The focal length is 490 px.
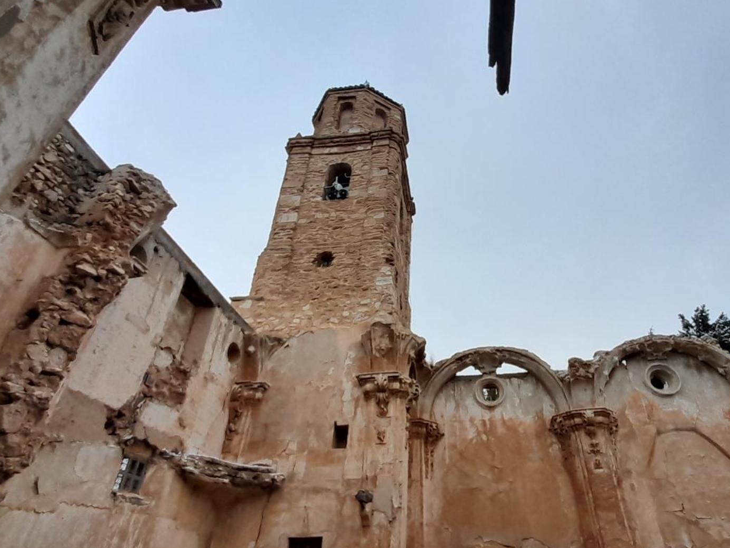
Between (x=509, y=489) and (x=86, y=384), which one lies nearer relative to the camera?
(x=86, y=384)

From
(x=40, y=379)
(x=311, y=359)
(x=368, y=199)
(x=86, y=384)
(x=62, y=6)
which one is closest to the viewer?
(x=62, y=6)

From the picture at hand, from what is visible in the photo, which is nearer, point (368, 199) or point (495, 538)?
point (495, 538)

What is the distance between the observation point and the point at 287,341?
1083 cm

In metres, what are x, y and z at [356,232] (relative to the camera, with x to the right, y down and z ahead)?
(-0.18, -1.06, 12.82)

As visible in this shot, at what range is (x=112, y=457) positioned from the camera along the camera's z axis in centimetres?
691

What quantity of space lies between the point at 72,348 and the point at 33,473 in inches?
55.5

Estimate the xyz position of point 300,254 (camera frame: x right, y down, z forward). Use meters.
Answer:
(-1.55, -0.49, 12.70)

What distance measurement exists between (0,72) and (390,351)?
314 inches

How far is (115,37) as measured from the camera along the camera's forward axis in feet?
11.2

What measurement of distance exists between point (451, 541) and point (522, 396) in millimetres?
3416

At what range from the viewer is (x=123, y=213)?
6.63 metres

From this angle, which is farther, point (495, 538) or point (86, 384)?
point (495, 538)

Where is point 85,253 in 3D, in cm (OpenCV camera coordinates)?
(-318, -23, 614)

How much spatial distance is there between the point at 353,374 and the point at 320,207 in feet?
18.2

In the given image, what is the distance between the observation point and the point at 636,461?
9.48 meters

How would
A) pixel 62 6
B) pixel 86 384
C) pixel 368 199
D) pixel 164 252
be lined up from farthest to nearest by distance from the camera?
pixel 368 199 → pixel 164 252 → pixel 86 384 → pixel 62 6

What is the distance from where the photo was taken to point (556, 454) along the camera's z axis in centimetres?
991

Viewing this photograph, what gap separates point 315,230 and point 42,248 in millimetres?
7550

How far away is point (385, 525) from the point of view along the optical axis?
26.3 feet

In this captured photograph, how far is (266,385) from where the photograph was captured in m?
10.1

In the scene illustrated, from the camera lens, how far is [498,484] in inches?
388

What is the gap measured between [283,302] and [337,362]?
2.32m
